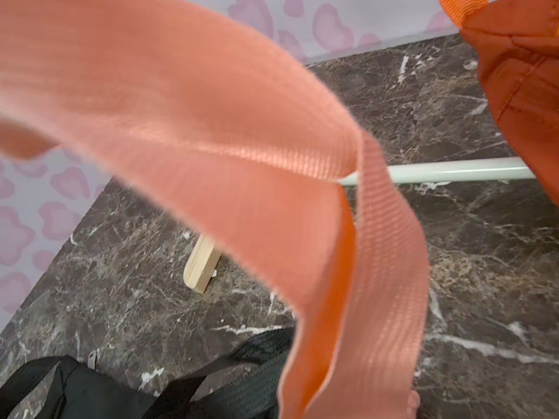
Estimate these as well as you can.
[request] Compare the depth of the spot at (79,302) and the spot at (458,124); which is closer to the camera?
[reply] In the comparison between the spot at (79,302) and the spot at (458,124), the closer to the camera is the spot at (458,124).
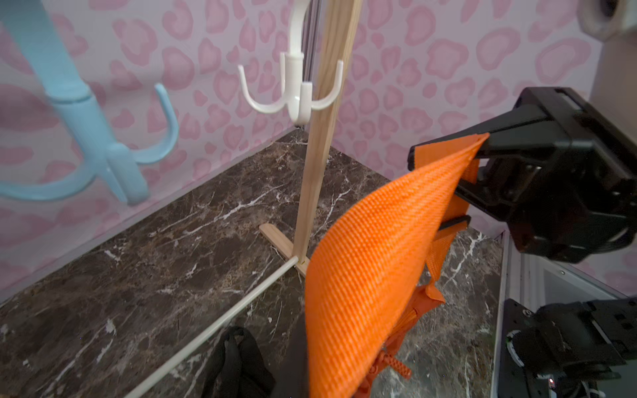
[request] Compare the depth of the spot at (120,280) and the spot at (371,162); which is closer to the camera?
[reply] In the comparison between the spot at (120,280) and the spot at (371,162), the closer to the camera is the spot at (120,280).
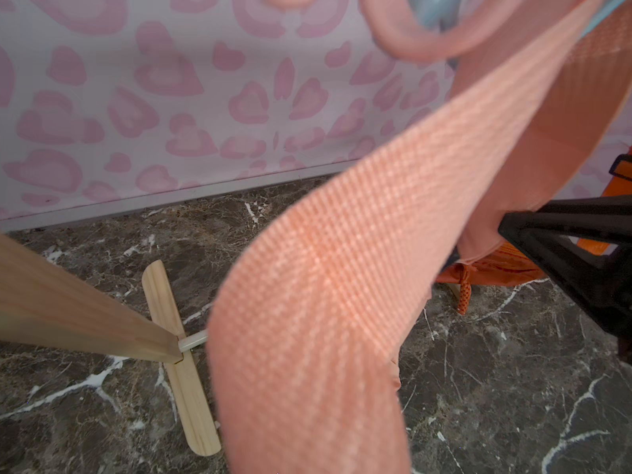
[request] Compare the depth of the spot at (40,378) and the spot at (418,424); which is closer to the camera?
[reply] In the comparison between the spot at (40,378) and the spot at (418,424), the closer to the camera is the spot at (40,378).
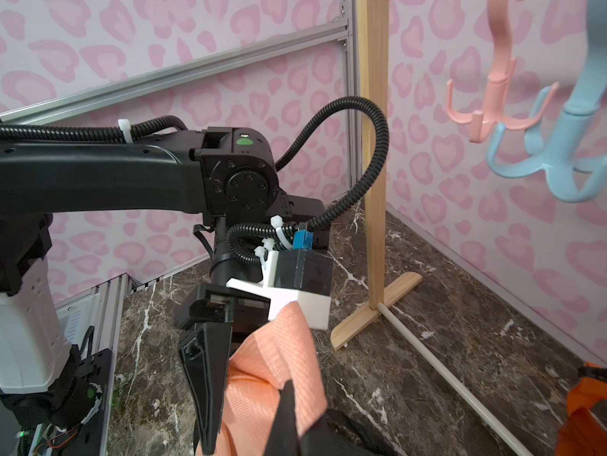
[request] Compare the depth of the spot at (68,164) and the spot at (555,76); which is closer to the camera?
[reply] In the comparison between the spot at (68,164) and the spot at (555,76), the closer to the camera is the spot at (68,164).
